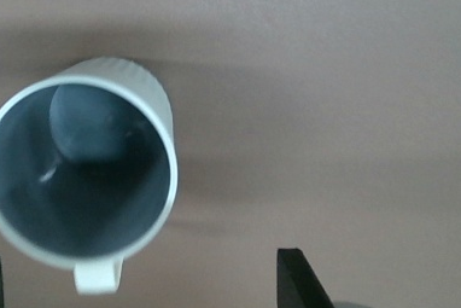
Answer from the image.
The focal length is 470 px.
The cup near <79, 173> lies roughly 5.2 inches from the fingertips.
